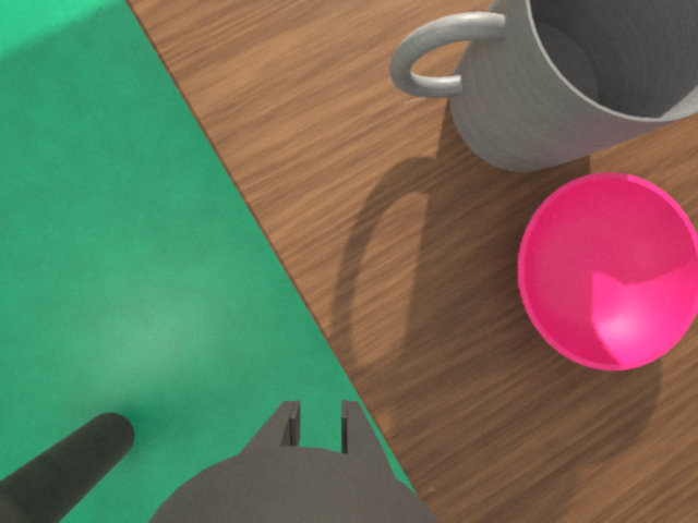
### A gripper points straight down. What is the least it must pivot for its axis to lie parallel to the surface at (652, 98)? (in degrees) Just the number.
2

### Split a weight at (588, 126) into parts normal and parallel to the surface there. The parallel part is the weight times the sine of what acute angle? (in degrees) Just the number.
90

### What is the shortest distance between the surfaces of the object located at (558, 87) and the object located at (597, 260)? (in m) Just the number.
0.01

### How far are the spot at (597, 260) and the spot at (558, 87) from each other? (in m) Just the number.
0.13

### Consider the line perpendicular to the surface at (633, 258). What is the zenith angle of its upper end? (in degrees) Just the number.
30

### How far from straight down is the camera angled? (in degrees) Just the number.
6

